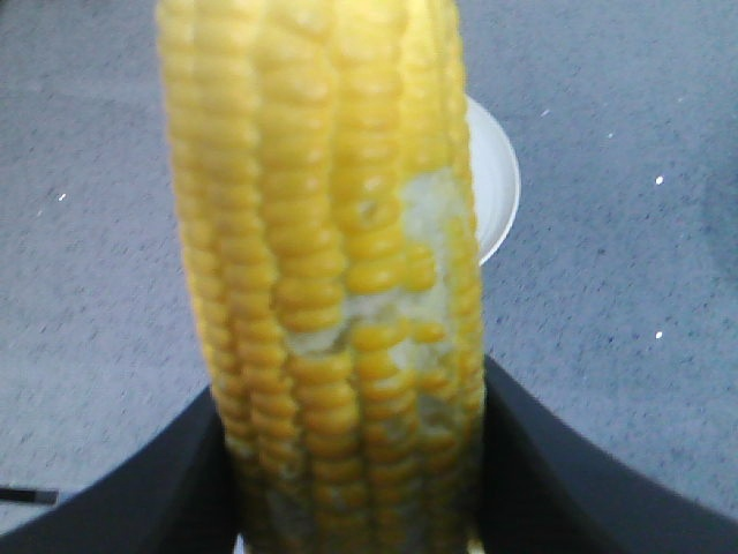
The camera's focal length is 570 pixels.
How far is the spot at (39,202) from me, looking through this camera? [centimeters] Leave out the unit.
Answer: 46.7
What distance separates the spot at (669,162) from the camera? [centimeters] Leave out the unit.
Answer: 48.1
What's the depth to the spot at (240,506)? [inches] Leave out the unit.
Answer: 3.8
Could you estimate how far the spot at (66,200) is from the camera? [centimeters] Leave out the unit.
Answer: 46.9
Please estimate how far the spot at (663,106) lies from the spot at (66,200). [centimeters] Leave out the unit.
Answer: 51.7
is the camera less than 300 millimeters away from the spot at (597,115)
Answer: no
